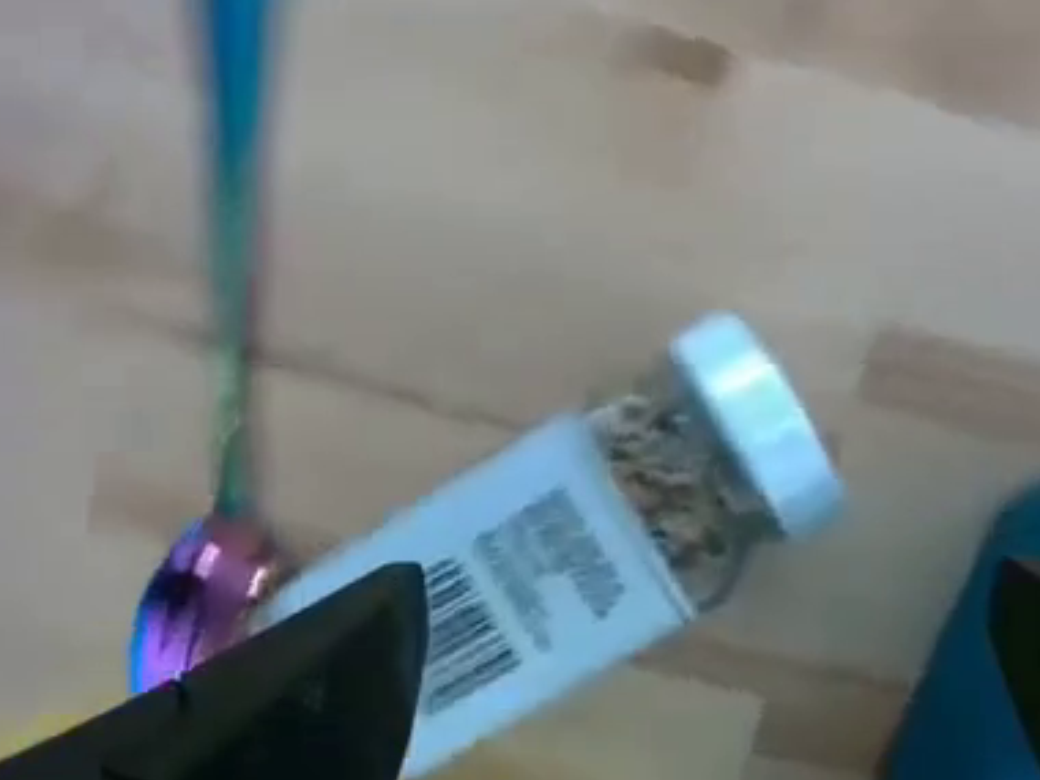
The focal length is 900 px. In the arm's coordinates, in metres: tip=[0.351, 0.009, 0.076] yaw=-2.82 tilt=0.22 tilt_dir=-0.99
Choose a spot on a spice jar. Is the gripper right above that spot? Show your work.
Spice jar: at (592, 535)
Spot straight below the gripper: (724, 529)
Offset right in the image ≈ -0.021 m
Offset up in the image ≈ 0.000 m
Image right, in the arm's axes = (cos(yaw), sin(yaw)) = (cos(-2.82), sin(-2.82)) = (-0.949, -0.316)
Image up, in the arm's axes = (-sin(yaw), cos(yaw)) = (0.316, -0.949)
Move = offset right × image right + offset up × image up = -0.021 × (-0.949, -0.316) + 0.000 × (0.316, -0.949) = (0.020, 0.007) m
New position = tip + move = (0.351, 0.009) + (0.020, 0.007) = (0.371, 0.016) m
Length of the move = √(0.020² + 0.007²) = 0.021 m
Lined up (within 0.02 m)? 0.021 ≥ 0.02, so no
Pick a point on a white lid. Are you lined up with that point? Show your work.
White lid: at (740, 384)
Spot straight below the gripper: (724, 529)
Offset right in the image ≈ 0.003 m
Offset up in the image ≈ 0.024 m
Image right, in the arm's axes = (cos(yaw), sin(yaw)) = (cos(-2.82), sin(-2.82)) = (-0.949, -0.316)
Image up, in the arm's axes = (-sin(yaw), cos(yaw)) = (0.316, -0.949)
Move = offset right × image right + offset up × image up = 0.003 × (-0.949, -0.316) + 0.024 × (0.316, -0.949) = (0.005, -0.024) m
New position = tip + move = (0.351, 0.009) + (0.005, -0.024) = (0.356, -0.015) m
Length of the move = √(0.005² + (-0.024)²) = 0.025 m
Lined up (within 0.02 m)? 0.025 ≥ 0.02, so no
